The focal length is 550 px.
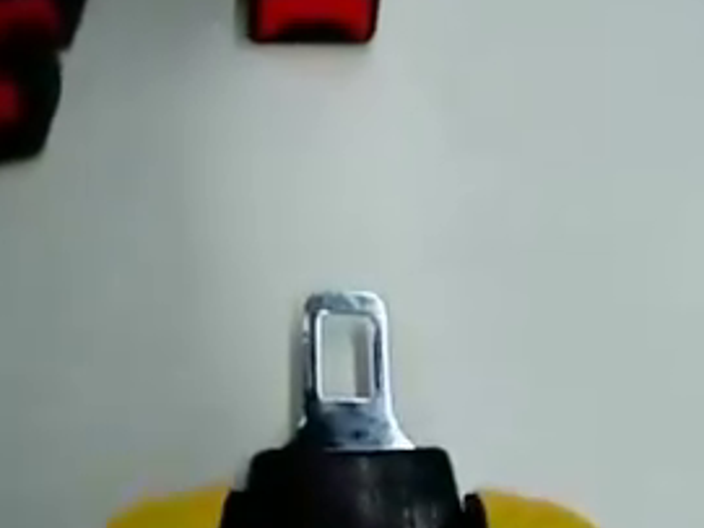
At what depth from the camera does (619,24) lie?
249mm

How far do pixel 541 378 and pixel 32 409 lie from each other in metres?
0.148

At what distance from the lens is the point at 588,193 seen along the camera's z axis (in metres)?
0.191

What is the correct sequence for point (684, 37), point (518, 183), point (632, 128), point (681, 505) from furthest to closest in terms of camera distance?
point (684, 37) > point (632, 128) > point (518, 183) > point (681, 505)

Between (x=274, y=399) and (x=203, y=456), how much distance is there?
0.96 inches

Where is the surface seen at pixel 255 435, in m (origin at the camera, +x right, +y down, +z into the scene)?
(-0.025, 0.045, 0.138)

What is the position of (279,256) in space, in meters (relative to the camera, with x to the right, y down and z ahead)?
(-0.022, -0.002, 0.163)

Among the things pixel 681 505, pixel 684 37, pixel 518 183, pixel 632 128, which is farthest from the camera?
pixel 684 37

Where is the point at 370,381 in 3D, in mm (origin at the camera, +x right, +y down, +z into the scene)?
(5, 31, 146)

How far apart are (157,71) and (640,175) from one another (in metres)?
0.195

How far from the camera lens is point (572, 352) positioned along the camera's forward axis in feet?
0.528

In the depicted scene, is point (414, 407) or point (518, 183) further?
point (518, 183)

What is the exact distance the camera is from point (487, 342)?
15.9cm

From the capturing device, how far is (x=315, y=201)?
0.173m

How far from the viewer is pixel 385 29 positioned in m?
0.216

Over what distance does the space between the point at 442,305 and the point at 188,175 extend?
0.090 meters

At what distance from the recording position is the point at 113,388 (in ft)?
0.453

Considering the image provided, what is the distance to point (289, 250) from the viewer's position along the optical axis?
0.538ft

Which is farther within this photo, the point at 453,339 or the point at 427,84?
the point at 427,84

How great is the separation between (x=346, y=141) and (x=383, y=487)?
0.117 m

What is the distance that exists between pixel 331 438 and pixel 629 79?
212 mm

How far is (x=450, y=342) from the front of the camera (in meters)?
0.158

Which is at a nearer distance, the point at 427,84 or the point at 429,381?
the point at 429,381
